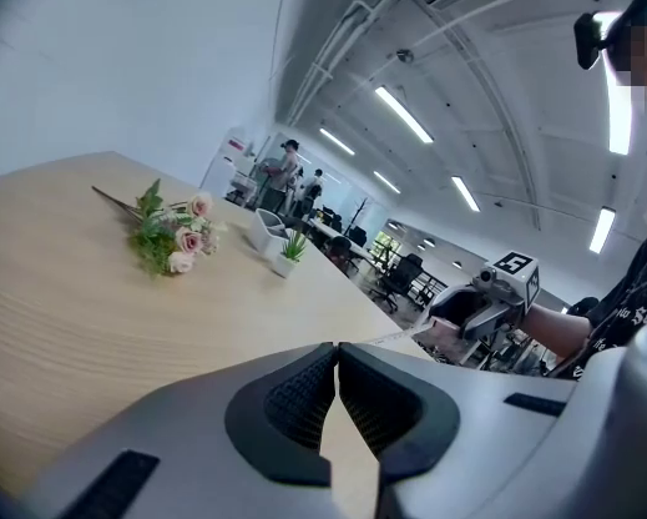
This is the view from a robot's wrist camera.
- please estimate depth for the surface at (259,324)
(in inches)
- 10.5 in.
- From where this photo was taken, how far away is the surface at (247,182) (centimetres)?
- 288.7 cm.
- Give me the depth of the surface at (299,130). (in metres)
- 4.566 m.
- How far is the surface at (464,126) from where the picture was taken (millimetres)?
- 2480 mm.
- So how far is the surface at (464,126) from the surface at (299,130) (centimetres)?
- 406.2 cm.
